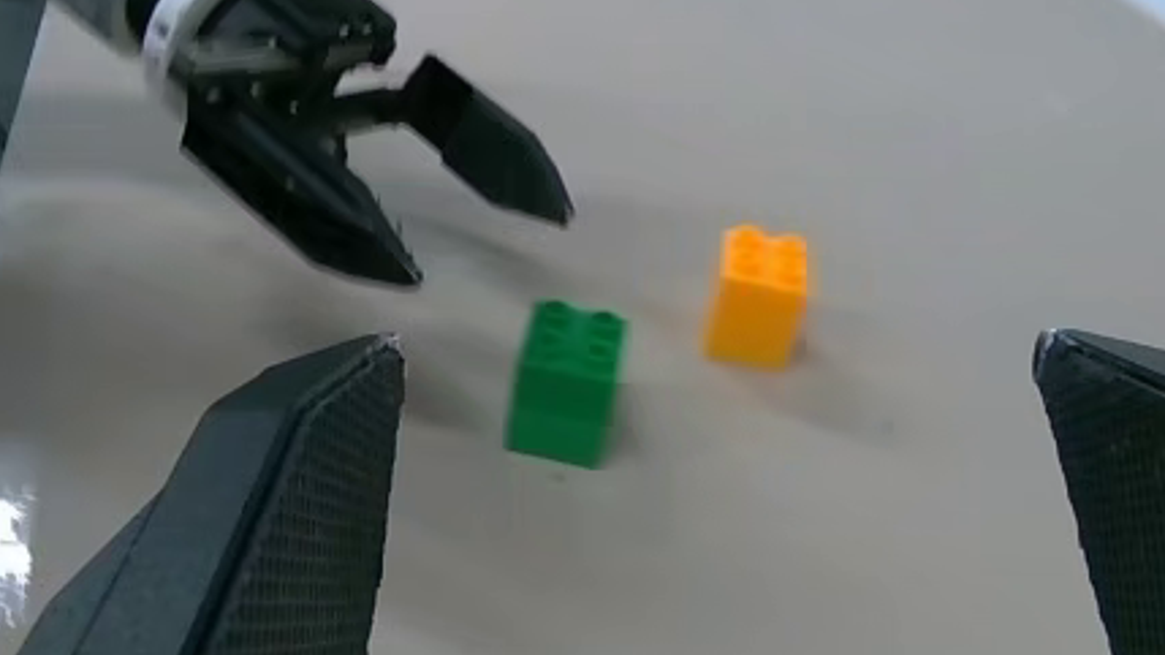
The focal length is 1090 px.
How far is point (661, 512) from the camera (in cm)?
32.4
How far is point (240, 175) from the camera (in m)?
0.32
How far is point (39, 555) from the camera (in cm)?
27.3
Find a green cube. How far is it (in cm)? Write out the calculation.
Location: (571, 387)
Edge pixels: (550, 458), (580, 309)
Apparent span = √((580 − 550)² + (458 − 309)²) = 152 px
Actual span ≈ 4.6 cm
Distance = focal length × actual span ÷ apparent span = 1090 × 4.6 ÷ 152 = 33.0 cm
